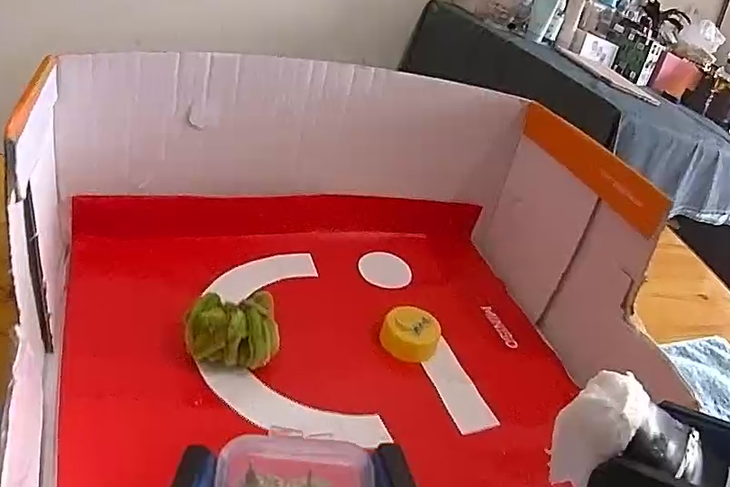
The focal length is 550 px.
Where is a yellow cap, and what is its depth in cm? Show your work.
Position in the image: (408, 331)
Opposite edges: (383, 321), (436, 346)
Apparent span = √((436 − 383)² + (346 − 321)²) = 59 px
Actual span ≈ 2.9 cm
Depth = focal length × actual span ÷ apparent span = 550 × 2.9 ÷ 59 = 27.0 cm
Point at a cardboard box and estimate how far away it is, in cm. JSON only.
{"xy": [569, 225], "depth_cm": 28.0}
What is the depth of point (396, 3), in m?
1.169
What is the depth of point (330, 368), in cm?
25.3
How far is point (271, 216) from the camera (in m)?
0.315
